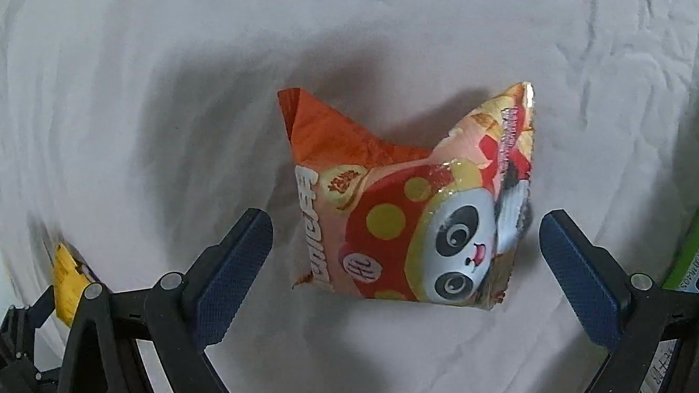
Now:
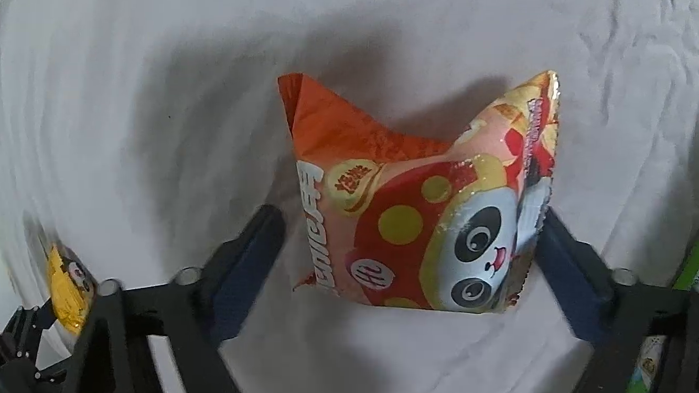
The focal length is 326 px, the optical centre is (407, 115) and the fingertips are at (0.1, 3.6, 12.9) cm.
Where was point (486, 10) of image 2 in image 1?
[468, 27]
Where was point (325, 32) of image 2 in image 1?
[320, 49]
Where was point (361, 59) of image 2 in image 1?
[353, 74]
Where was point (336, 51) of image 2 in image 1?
[331, 67]
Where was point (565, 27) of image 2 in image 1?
[543, 39]
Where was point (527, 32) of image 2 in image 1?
[506, 46]
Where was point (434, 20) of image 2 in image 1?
[420, 36]
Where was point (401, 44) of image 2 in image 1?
[390, 59]
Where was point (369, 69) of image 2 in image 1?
[361, 83]
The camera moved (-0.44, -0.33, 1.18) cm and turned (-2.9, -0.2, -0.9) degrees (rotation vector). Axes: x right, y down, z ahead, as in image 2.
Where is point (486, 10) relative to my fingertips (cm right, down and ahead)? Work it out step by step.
In image 1: (468, 27)
Lens distortion: too large to triangulate
Depth ≈ 13.5 cm
Right of the camera ≈ 3.5 cm
Down from the camera ≈ -4.6 cm
Offset = (right, down, depth) − fingertips = (3.5, -4.6, 13.5) − (0.1, 3.6, 12.9) = (3.4, -8.2, 0.6) cm
Between the fingers? no
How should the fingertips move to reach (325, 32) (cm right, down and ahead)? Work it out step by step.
In image 1: (320, 49)
Lens distortion: small
Corrected for the turn = (320, 49) rotated by (2.9, 0.2, 0.9) degrees = (321, 30)
Disparity in x = 321 − 325 = -4 px, too small to triangulate
Depth ≈ 13.4 cm
Right of the camera ≈ -3.5 cm
Down from the camera ≈ -3.6 cm
Offset = (right, down, depth) − fingertips = (-3.5, -3.6, 13.4) − (0.1, 3.6, 12.9) = (-3.6, -7.2, 0.5) cm
Between the fingers? no
